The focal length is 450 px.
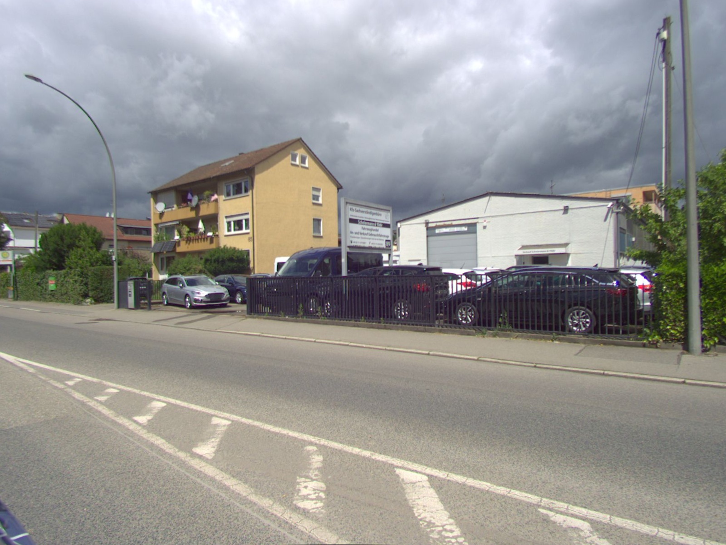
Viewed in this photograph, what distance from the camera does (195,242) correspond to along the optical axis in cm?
3727

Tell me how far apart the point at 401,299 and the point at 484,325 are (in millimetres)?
2354

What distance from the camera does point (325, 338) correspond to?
35.8 ft

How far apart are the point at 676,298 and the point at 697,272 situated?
56cm

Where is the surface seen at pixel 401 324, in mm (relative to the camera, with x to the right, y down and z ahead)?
(1016, 1323, 12049)

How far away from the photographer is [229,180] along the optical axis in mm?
35017

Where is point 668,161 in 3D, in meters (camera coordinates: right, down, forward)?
(6.36, -2.25, 9.76)

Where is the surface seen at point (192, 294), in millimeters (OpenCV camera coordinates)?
(-7503, 956, 19572)

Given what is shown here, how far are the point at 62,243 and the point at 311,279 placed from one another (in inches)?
821

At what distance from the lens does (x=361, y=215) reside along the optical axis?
567 inches

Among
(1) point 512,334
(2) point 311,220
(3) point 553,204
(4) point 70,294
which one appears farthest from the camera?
(2) point 311,220

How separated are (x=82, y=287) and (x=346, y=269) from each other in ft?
59.3

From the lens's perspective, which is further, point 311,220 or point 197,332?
point 311,220

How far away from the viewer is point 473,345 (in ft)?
31.4

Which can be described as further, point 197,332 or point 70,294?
point 70,294

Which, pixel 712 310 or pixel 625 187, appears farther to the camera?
pixel 625 187

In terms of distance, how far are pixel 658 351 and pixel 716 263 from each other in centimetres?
176

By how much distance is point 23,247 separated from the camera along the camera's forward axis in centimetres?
7251

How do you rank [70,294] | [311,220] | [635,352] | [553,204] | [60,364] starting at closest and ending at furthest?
[60,364]
[635,352]
[70,294]
[553,204]
[311,220]

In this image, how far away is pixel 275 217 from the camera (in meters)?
34.8

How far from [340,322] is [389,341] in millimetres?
2903

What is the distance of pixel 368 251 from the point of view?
14.7 meters

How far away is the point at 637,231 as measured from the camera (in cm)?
3483
